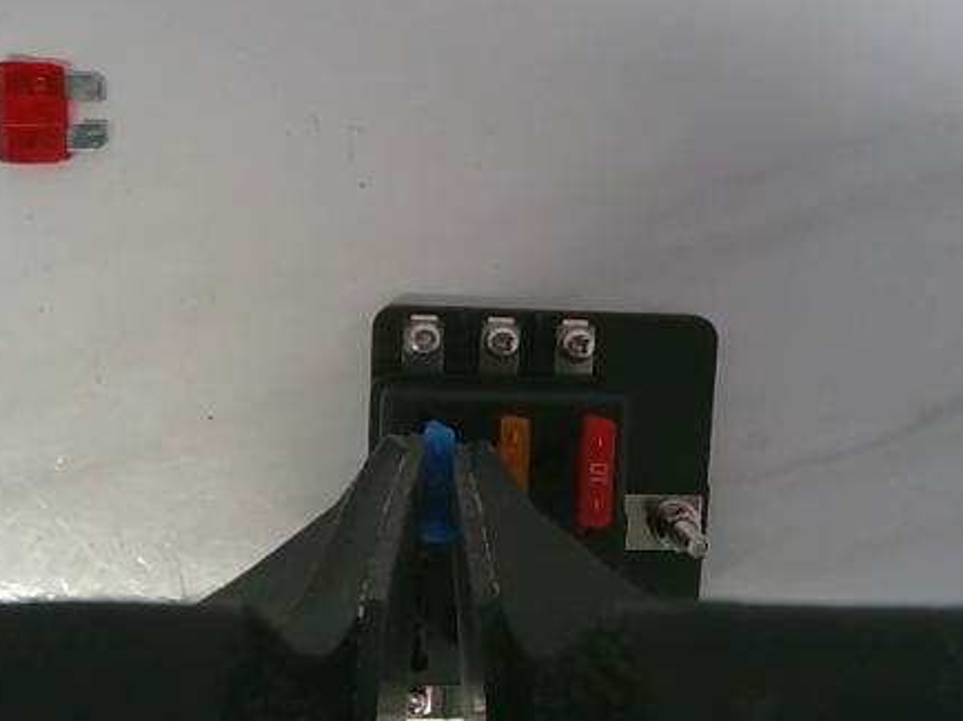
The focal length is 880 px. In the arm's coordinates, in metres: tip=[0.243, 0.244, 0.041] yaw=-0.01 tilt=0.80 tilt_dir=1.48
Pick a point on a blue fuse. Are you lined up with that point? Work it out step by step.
Blue fuse: at (438, 464)
Spot straight below the gripper: (419, 459)
Offset right in the image ≈ 0.003 m
Offset up in the image ≈ 0.001 m
Image right, in the arm's axes = (cos(yaw), sin(yaw)) = (cos(-0.01), sin(-0.01)) = (1.000, -0.010)
Image up, in the arm's axes = (-sin(yaw), cos(yaw)) = (0.010, 1.000)
Move = offset right × image right + offset up × image up = 0.003 × (1.000, -0.010) + 0.001 × (0.010, 1.000) = (0.003, 0.001) m
New position = tip + move = (0.243, 0.244) + (0.003, 0.001) = (0.246, 0.245) m
Length of the move = √(0.003² + 0.001²) = 0.003 m
Lined up (within 0.02 m)? 0.003 < 0.02, so yes
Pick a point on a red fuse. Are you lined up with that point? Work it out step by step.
Red fuse: at (34, 92)
Spot straight below the gripper: (419, 459)
Offset right in the image ≈ -0.073 m
Offset up in the image ≈ 0.068 m
Image right, in the arm's axes = (cos(yaw), sin(yaw)) = (cos(-0.01), sin(-0.01)) = (1.000, -0.010)
Image up, in the arm's axes = (-sin(yaw), cos(yaw)) = (0.010, 1.000)
Move = offset right × image right + offset up × image up = -0.073 × (1.000, -0.010) + 0.068 × (0.010, 1.000) = (-0.072, 0.069) m
New position = tip + move = (0.243, 0.244) + (-0.072, 0.069) = (0.171, 0.313) m
Length of the move = √((-0.072)² + 0.069²) = 0.100 m
Lined up (within 0.02 m)? 0.100 ≥ 0.02, so no
